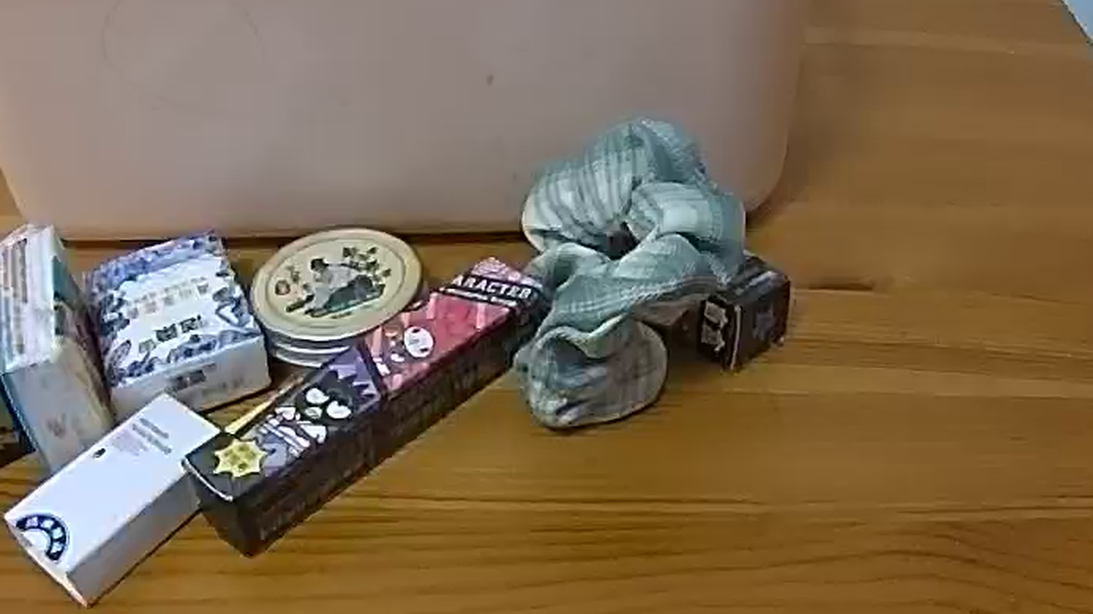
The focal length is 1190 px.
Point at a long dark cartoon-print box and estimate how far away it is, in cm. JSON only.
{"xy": [370, 403], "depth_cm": 30.8}
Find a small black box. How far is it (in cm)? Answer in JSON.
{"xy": [749, 311], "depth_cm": 33.8}
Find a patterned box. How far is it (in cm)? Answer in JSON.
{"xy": [180, 324], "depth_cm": 33.4}
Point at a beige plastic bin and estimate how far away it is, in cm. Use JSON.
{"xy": [394, 56], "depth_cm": 33.1}
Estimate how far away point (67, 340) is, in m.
0.30
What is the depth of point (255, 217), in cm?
38.0
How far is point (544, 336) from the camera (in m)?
0.30
